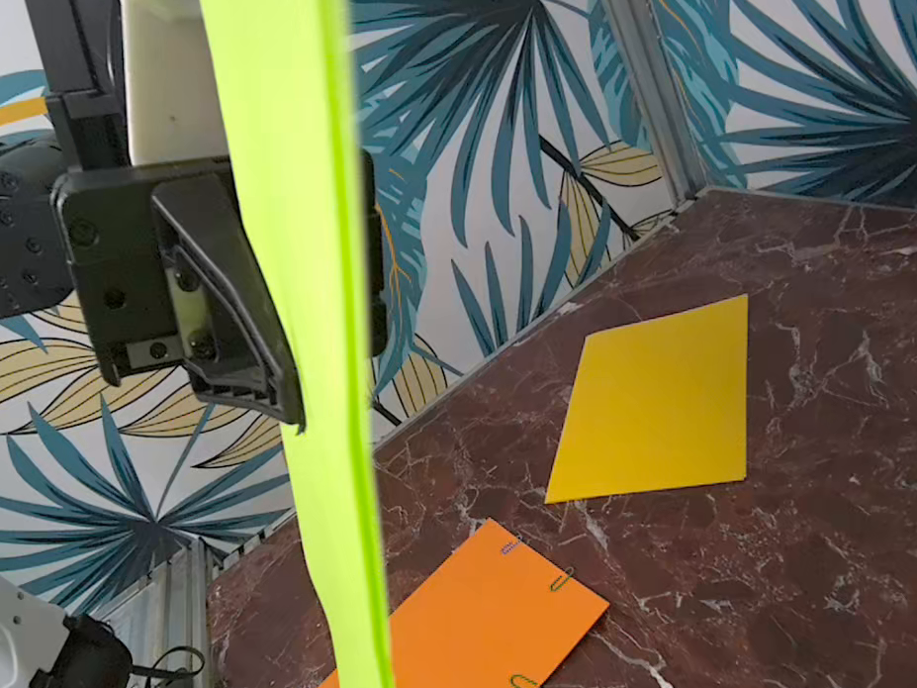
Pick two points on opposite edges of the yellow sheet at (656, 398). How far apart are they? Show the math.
Physical size ≈ 14.4 cm
Endpoints: (568, 409), (745, 388)
Size in pixels = √((745 − 568)² + (409 − 388)²) = 178 px
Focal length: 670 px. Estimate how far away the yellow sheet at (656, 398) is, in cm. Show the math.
Distance = focal length × physical size / size in pixels = 670 × 14.4 / 178 = 54.2 cm
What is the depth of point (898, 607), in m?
0.344
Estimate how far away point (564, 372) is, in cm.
65.8
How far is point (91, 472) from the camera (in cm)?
76.2
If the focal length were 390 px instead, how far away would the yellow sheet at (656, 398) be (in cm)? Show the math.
Distance = focal length × physical size / size in pixels = 390 × 14.4 / 178 = 31.6 cm
